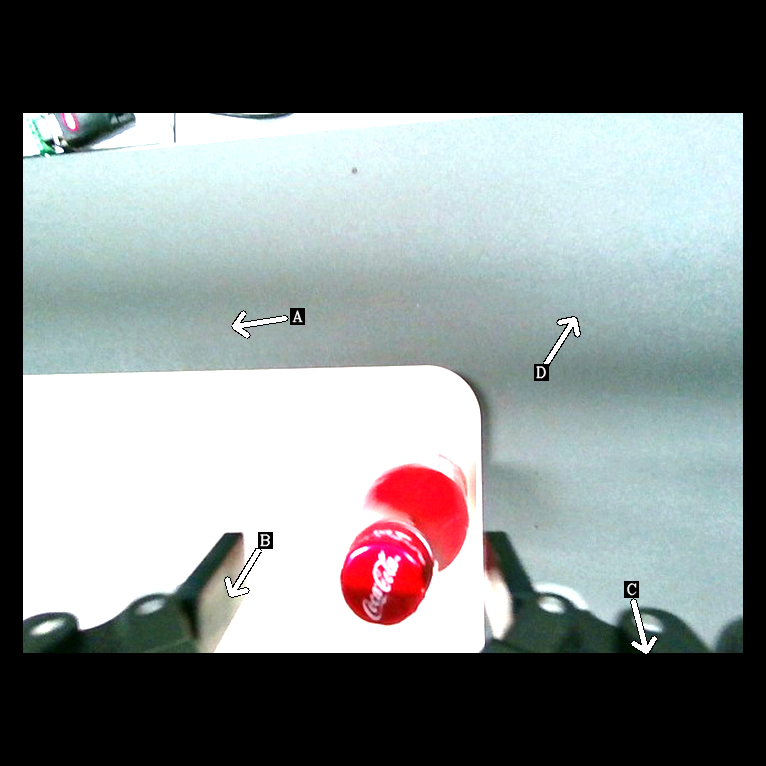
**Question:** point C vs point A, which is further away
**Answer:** point A

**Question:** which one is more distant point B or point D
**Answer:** point D

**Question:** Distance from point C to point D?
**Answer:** 264 millimetres

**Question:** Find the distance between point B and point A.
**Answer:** 249 millimetres

